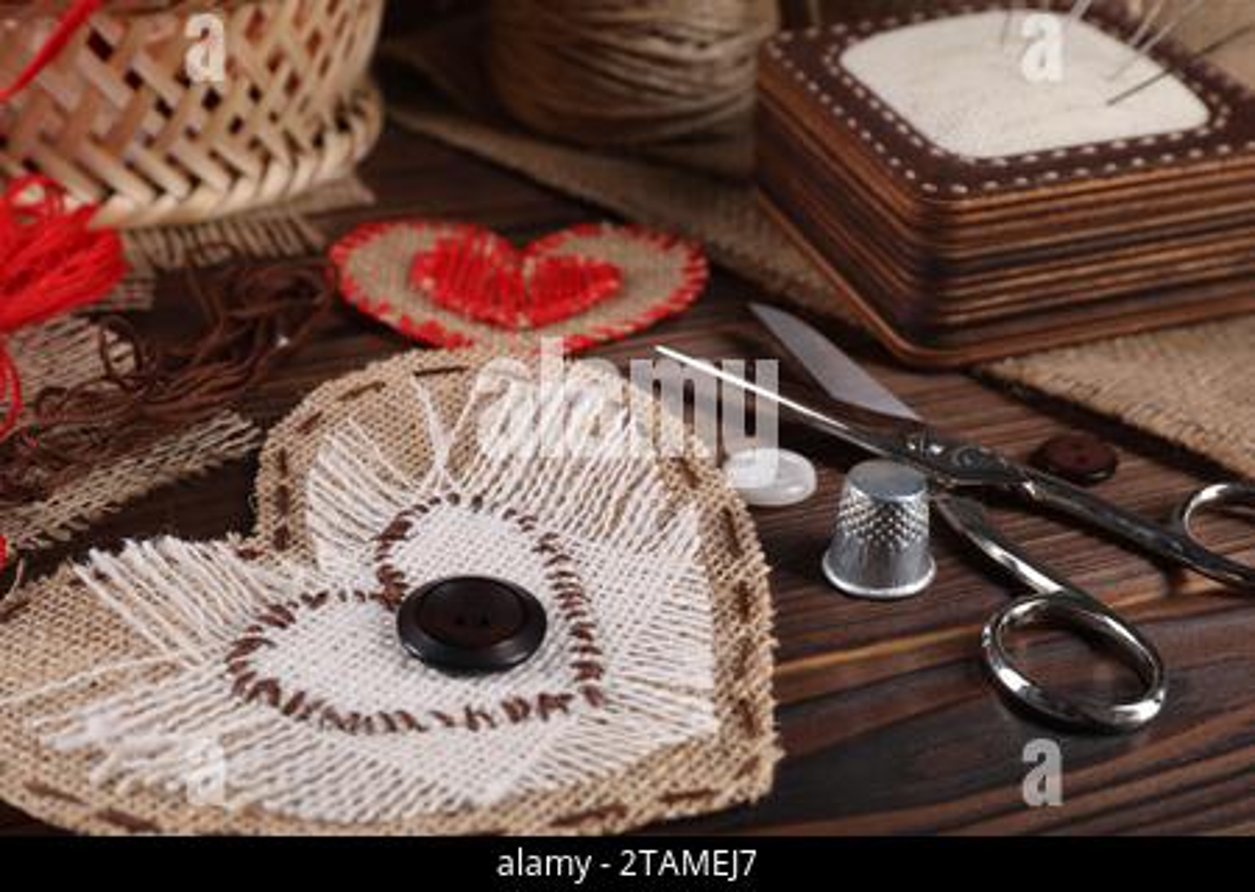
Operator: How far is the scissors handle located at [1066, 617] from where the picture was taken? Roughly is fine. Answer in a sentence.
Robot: In camera coordinates, the scissors handle located at [1066, 617] has a depth of 45 cm.
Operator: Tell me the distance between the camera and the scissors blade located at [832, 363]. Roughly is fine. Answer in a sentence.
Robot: In camera coordinates, the scissors blade located at [832, 363] has a depth of 51 cm.
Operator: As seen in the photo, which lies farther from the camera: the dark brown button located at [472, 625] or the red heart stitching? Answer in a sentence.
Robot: Seen from the camera, of the dark brown button located at [472, 625] and the red heart stitching the further one is the red heart stitching.
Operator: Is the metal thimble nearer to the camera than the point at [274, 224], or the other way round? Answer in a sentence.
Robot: Between the metal thimble and the point at [274, 224], the nearer to the camera turns out to be the metal thimble.
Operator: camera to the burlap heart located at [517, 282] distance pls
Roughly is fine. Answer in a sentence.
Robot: The camera sees the burlap heart located at [517, 282] at a depth of 55 cm.
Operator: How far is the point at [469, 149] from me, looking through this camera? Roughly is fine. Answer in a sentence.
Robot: The range from the camera to the point at [469, 149] is 61 cm.
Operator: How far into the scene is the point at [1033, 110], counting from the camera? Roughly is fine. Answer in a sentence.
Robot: The z-distance from the camera to the point at [1033, 110] is 52 cm.
